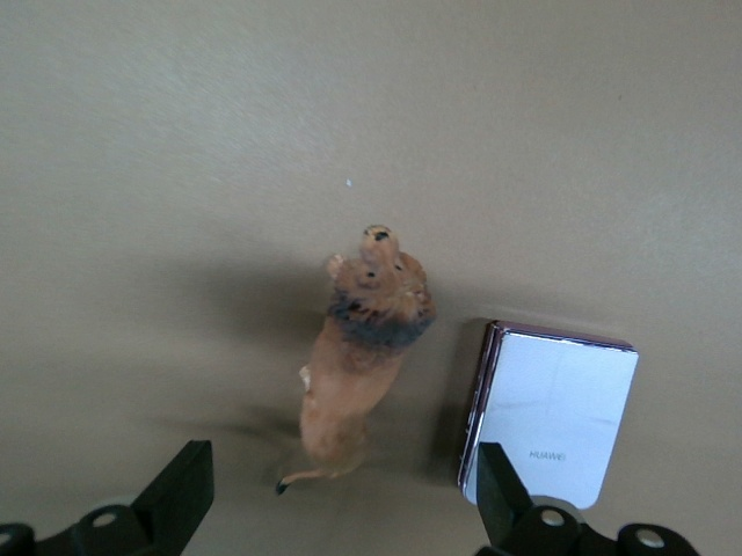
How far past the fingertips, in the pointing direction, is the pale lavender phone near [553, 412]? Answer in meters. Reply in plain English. Approx. 0.045 metres.
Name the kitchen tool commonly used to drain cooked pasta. A colander
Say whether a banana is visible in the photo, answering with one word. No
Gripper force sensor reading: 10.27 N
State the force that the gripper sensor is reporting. 10.27 N
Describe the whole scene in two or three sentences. A toy lion with a brown body and a dark-edged mane is on a plain beige surface, casting soft shadows. To its right is a pale, shiny, rounded rectangular device marked HUAWEI. Two black gripper fingers reach in from the bottom edge of the view.
